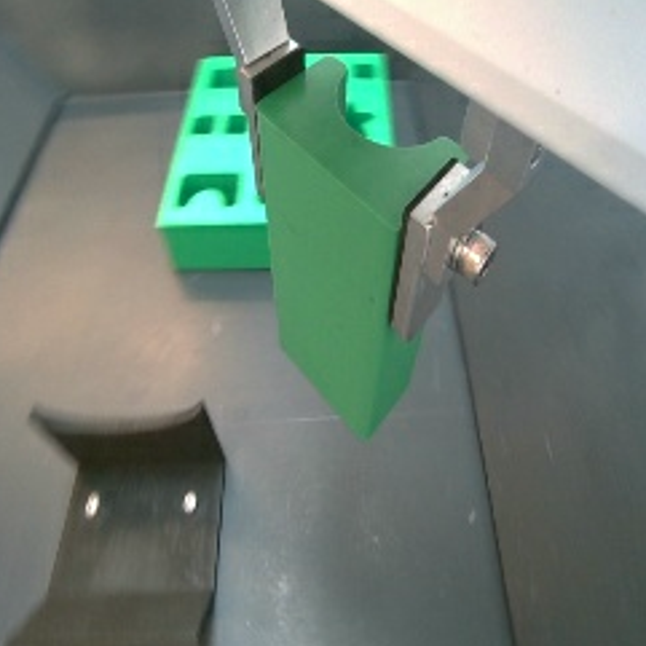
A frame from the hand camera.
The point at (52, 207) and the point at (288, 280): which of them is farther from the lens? the point at (52, 207)
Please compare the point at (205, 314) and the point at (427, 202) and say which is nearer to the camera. the point at (427, 202)
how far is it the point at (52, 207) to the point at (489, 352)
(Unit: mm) 492 mm
